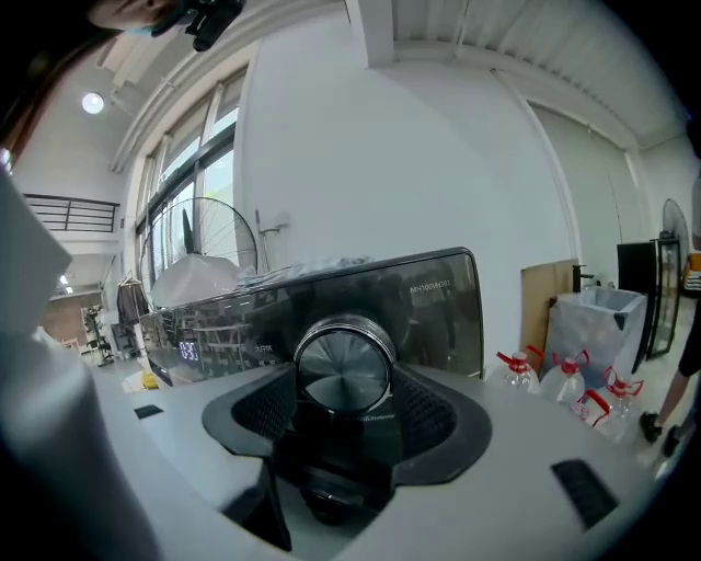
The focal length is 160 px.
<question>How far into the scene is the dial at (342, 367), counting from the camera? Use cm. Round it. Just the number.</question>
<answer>9</answer>
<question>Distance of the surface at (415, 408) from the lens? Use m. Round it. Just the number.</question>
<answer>0.06</answer>
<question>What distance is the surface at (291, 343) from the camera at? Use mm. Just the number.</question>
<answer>115</answer>
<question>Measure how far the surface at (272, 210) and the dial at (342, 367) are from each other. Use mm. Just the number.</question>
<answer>1049</answer>
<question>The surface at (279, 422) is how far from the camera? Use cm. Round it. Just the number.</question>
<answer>7</answer>
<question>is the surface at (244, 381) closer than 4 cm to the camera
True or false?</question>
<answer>False</answer>
